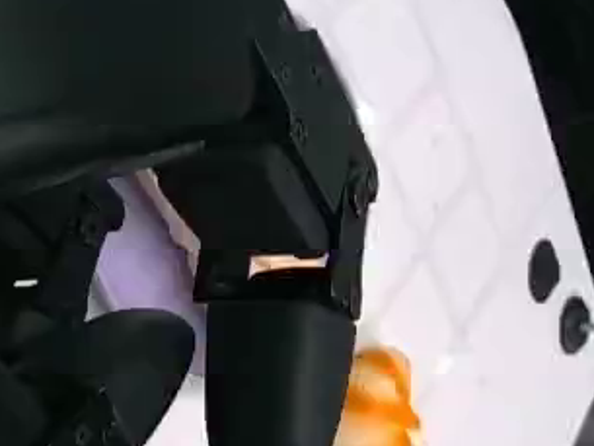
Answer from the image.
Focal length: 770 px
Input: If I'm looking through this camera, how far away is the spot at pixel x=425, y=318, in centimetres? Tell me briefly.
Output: 54.8 cm from the camera.
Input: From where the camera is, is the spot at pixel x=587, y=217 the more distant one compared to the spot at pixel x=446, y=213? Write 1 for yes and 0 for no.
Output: 1
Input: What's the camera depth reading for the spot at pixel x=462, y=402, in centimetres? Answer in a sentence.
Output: The depth is 58.6 cm.
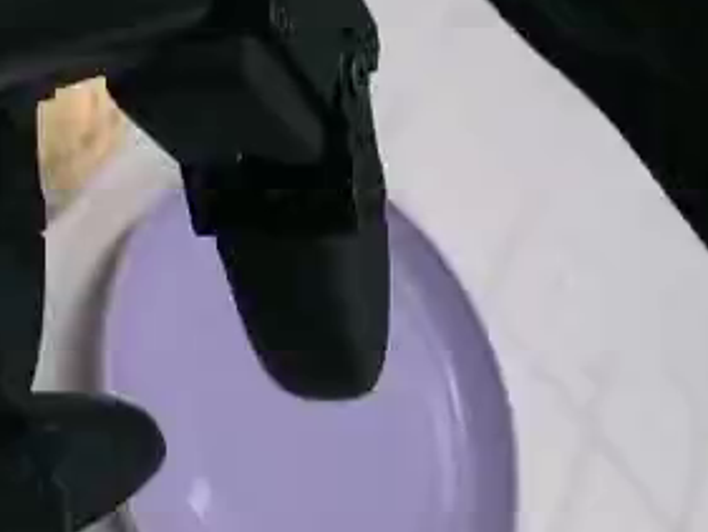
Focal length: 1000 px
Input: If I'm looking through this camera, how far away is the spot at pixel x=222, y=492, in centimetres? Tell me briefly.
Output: 32.9 cm from the camera.
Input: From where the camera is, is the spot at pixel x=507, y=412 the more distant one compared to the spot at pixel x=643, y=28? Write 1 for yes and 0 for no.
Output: 0
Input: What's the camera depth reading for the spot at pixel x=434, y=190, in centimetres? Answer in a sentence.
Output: The depth is 47.6 cm.
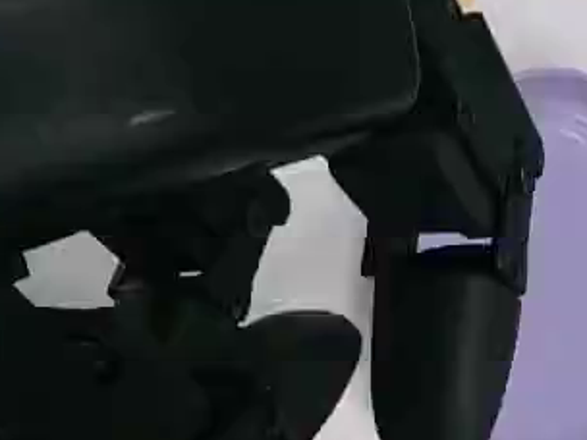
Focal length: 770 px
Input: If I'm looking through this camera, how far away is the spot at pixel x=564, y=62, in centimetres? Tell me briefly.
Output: 36.3 cm from the camera.
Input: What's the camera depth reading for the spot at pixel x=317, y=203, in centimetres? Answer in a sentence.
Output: The depth is 30.4 cm.
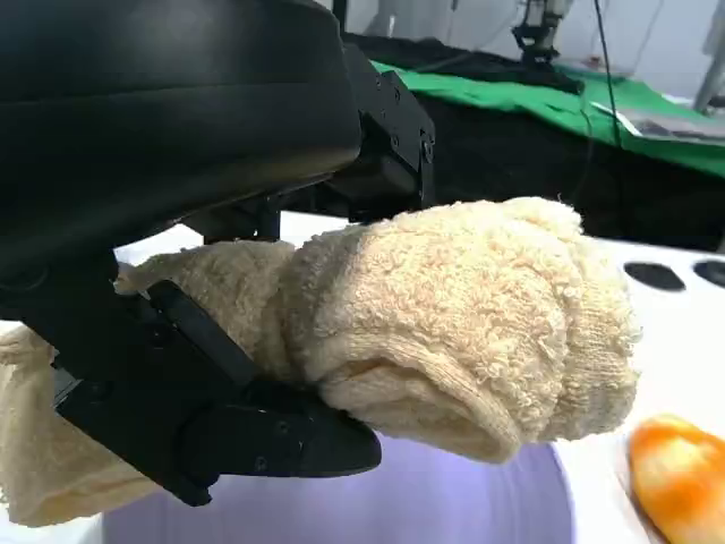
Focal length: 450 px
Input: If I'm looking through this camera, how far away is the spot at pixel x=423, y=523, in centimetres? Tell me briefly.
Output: 19.6 cm from the camera.
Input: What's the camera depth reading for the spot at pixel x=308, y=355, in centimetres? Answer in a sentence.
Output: The depth is 9.4 cm.
